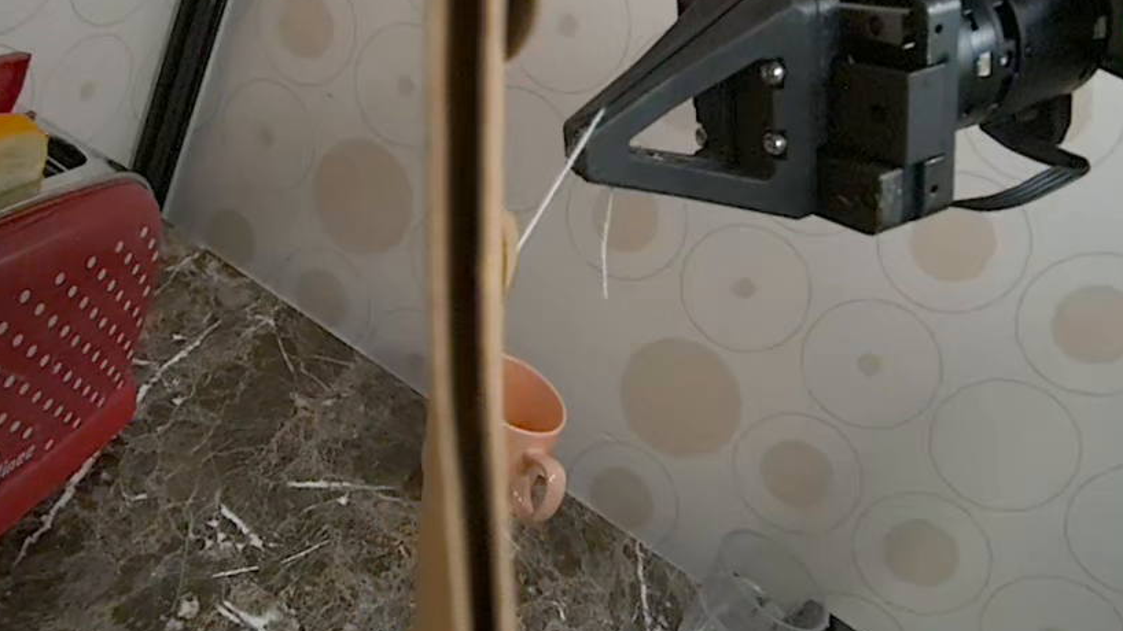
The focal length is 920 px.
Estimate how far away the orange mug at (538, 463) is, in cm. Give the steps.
Actual span ≈ 11.1 cm
Endpoints: (530, 365), (544, 519)
Span in pixels = √((544 - 530)² + (519 - 365)²) = 155 px
Depth = focal length · actual span / span in pixels = 920 · 11.1 / 155 = 65.9 cm
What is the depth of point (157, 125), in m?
0.899
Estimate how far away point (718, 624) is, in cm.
68.3
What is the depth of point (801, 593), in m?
0.800
